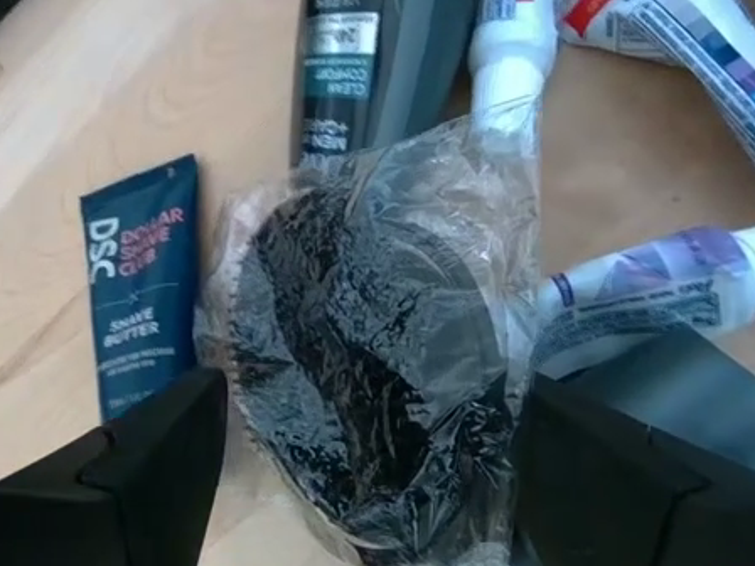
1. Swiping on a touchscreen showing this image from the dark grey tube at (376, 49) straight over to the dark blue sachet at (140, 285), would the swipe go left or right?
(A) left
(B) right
A
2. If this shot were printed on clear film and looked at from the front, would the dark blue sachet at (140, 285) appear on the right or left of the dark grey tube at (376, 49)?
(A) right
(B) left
B
